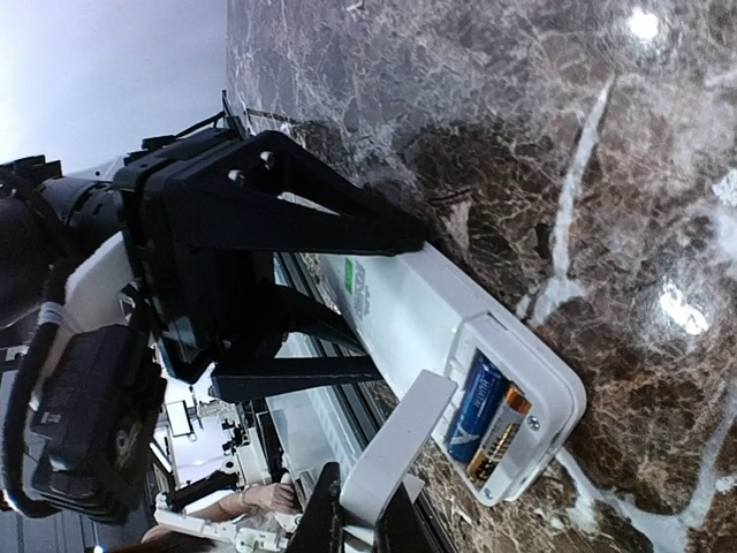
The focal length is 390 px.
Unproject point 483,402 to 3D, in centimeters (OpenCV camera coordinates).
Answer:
(3.3, 3.3, 9.6)

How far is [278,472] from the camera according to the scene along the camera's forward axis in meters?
0.859

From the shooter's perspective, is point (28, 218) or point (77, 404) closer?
point (77, 404)

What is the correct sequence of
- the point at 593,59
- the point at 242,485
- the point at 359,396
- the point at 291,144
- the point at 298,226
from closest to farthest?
1. the point at 593,59
2. the point at 298,226
3. the point at 291,144
4. the point at 359,396
5. the point at 242,485

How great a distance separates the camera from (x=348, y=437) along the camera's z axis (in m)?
0.252

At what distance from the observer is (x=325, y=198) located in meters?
0.145

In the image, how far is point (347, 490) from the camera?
0.227 ft

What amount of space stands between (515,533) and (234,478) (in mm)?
958

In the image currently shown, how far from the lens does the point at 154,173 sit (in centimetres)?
11.1

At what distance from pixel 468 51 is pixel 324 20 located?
0.390ft

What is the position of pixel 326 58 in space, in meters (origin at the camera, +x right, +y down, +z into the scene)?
(-0.016, -0.113, 0.182)

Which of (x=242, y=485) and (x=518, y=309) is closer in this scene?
(x=518, y=309)

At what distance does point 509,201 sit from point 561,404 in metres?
0.052

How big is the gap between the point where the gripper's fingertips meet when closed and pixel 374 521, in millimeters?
28

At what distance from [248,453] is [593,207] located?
1.028 metres

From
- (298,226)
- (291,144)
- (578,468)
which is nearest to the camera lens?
(578,468)

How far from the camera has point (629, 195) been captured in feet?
0.206

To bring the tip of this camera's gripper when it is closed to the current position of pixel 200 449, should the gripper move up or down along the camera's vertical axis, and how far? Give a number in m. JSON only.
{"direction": "down", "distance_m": 1.429}

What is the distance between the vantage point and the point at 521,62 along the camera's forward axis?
79mm

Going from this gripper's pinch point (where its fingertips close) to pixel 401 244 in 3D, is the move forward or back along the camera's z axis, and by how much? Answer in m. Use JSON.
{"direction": "forward", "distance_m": 0.028}

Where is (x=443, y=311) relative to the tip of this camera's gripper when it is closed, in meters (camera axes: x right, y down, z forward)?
(0.023, -0.043, 0.009)

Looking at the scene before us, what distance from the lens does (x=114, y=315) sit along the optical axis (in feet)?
0.400

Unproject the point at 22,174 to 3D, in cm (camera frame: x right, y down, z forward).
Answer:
(-18.8, -5.8, 16.0)

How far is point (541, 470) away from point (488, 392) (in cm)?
3.3

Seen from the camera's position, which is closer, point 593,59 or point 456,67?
point 593,59

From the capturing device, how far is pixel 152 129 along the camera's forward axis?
23.48 inches

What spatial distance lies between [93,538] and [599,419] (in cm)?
446.4
